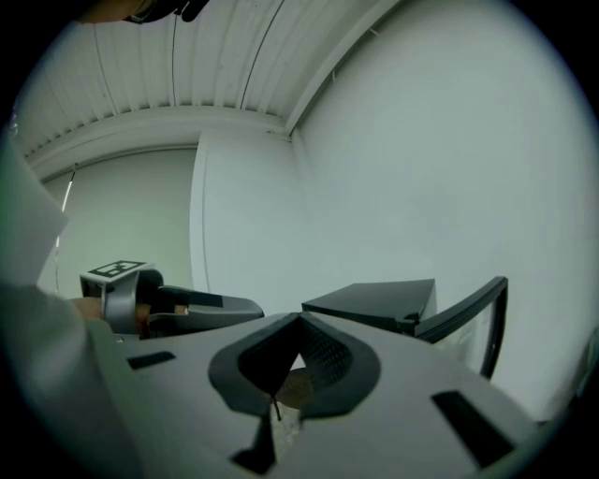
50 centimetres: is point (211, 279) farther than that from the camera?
Yep.
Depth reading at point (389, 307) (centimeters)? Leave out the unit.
29.0
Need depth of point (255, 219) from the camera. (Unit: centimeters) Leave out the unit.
111.1
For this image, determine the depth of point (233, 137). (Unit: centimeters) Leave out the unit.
117.6
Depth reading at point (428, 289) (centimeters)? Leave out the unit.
32.2
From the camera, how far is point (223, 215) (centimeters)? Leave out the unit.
100.1
